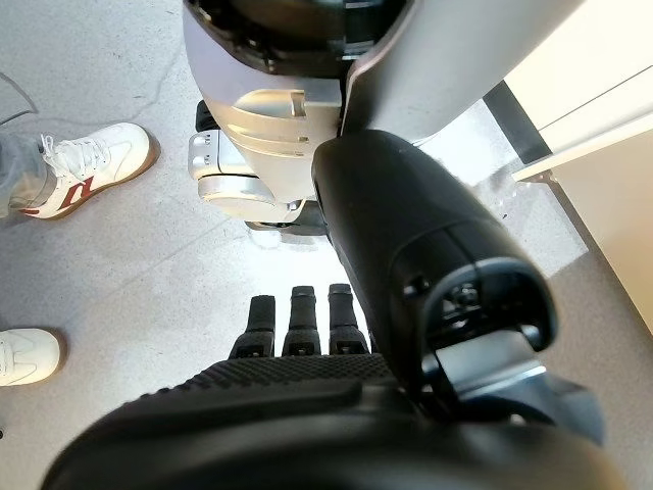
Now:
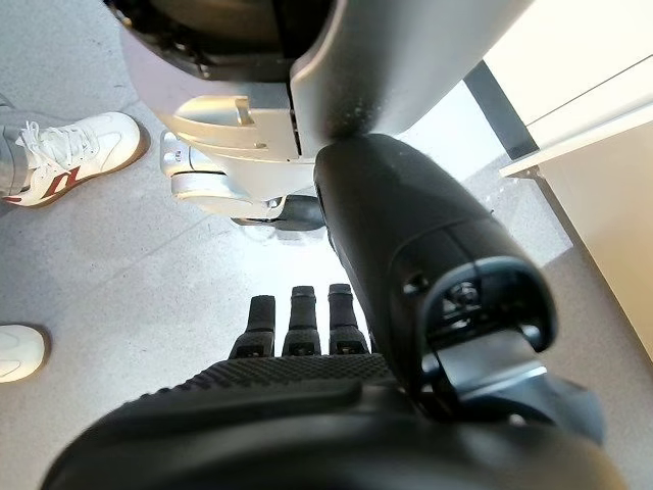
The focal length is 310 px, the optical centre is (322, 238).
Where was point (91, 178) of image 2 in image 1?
[107, 187]
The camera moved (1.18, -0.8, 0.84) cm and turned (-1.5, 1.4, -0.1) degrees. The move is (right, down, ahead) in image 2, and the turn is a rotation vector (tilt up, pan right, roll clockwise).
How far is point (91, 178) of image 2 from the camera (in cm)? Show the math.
Match in image 1: (107, 187)
Lens distortion: small
Corrected for the turn = (107, 187) rotated by (1.5, -1.4, 0.1) degrees = (95, 177)
Parallax in x = 95 - 91 = 4 px, too small to triangulate
Depth ≈ 70.2 cm
